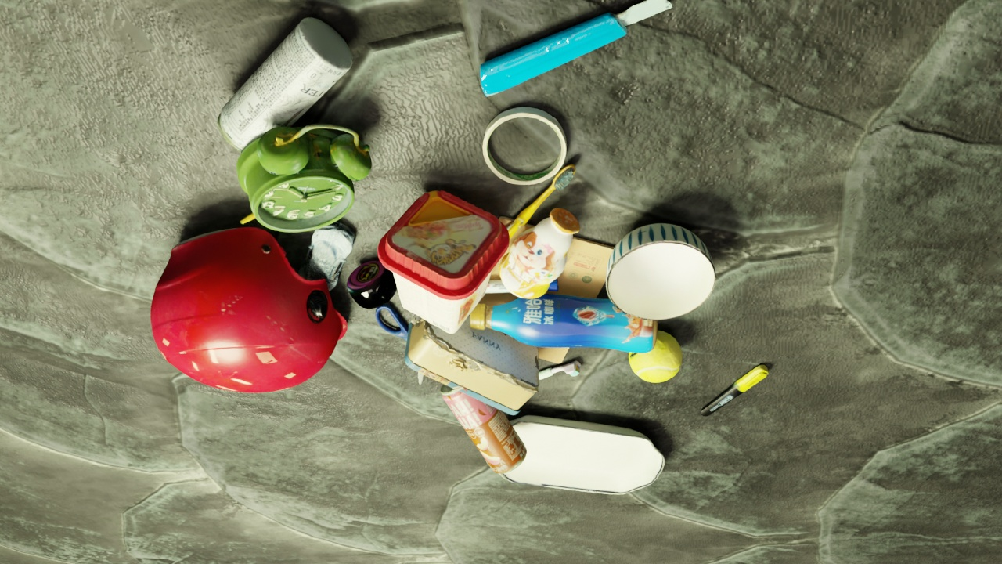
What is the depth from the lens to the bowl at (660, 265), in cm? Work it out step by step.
Opposite edges: (606, 273), (715, 273)
Actual size parallel to the image plane ≈ 12.1 cm
Size in pixels = 715 - 606 = 109 px
Focal length ≈ 720 px
Distance = focal length * actual size / size in pixels = 720 * 12.1 / 109 = 79.9 cm
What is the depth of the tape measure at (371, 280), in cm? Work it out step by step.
Opposite edges: (355, 268), (388, 301)
Actual size parallel to the image plane ≈ 5.6 cm
Size in pixels = sqrt((388 - 355)^2 + (301 - 268)^2) = 47 px
Distance = focal length * actual size / size in pixels = 720 * 5.6 / 47 = 85.8 cm
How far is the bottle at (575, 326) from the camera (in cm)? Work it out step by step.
Opposite edges: (470, 317), (657, 328)
Actual size parallel to the image plane ≈ 22.3 cm
Size in pixels = sqrt((657 - 470)^2 + (328 - 317)^2) = 187 px
Distance = focal length * actual size / size in pixels = 720 * 22.3 / 187 = 85.9 cm
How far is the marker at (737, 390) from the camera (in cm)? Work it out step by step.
Opposite edges: (701, 414), (768, 366)
Actual size parallel to the image plane ≈ 11.1 cm
Size in pixels = sqrt((768 - 701)^2 + (414 - 366)^2) = 82 px
Distance = focal length * actual size / size in pixels = 720 * 11.1 / 82 = 97.5 cm
